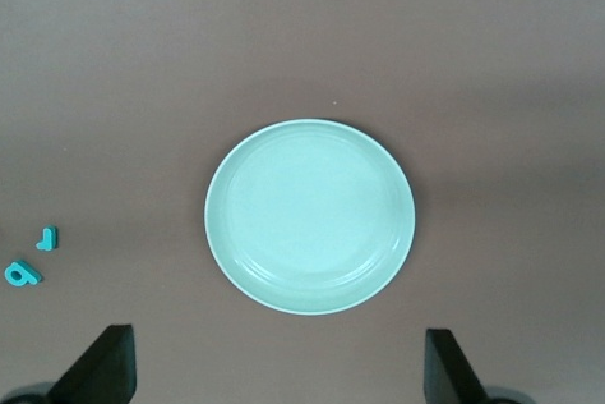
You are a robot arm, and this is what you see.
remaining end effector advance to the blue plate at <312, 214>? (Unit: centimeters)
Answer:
Looks like 32.2 centimeters.
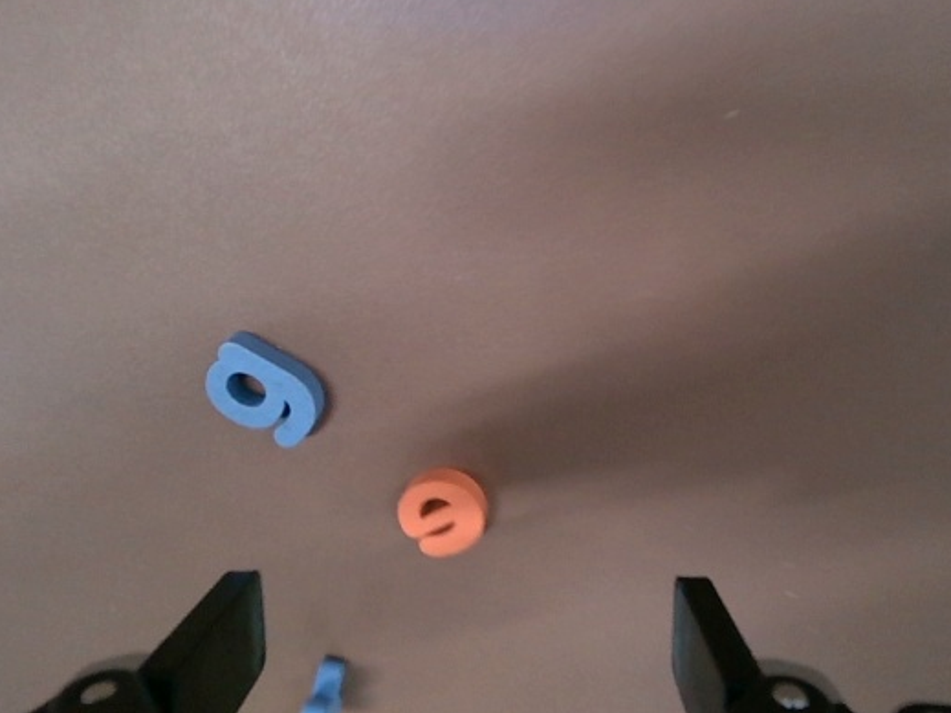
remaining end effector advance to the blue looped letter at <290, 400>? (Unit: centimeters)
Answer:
Looks like 4.2 centimeters.
